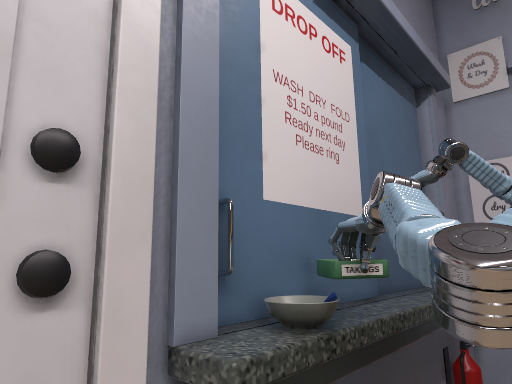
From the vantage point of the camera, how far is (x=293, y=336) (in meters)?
0.61

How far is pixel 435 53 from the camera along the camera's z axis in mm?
2126

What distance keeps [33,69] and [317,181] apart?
71.9 cm

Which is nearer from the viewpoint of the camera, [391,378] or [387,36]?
[391,378]

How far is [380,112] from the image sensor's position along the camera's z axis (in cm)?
151.0

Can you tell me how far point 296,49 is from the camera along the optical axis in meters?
1.02

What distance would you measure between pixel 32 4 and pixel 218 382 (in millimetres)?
561

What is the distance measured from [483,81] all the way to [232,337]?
81.16 inches

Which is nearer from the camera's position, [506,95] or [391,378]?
[391,378]

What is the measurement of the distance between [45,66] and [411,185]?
574 mm

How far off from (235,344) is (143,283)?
0.561 ft

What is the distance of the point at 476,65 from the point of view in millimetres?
2005

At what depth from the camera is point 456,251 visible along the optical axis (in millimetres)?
323

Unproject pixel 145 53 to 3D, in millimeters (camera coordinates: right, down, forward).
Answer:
(-179, -225, 582)

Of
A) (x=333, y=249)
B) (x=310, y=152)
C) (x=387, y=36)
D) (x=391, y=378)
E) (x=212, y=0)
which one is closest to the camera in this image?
(x=212, y=0)

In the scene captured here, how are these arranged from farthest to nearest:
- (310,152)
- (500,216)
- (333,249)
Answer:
(310,152) > (333,249) > (500,216)

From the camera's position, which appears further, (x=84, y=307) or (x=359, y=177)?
(x=359, y=177)

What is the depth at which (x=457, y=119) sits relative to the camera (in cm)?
204.8

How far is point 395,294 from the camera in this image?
1.30 metres

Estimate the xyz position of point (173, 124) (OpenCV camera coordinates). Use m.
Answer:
(-0.143, -0.117, 0.622)

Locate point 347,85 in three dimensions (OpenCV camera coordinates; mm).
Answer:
(315, -367, 1236)

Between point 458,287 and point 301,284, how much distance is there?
23.19 inches

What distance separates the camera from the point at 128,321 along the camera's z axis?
1.639ft
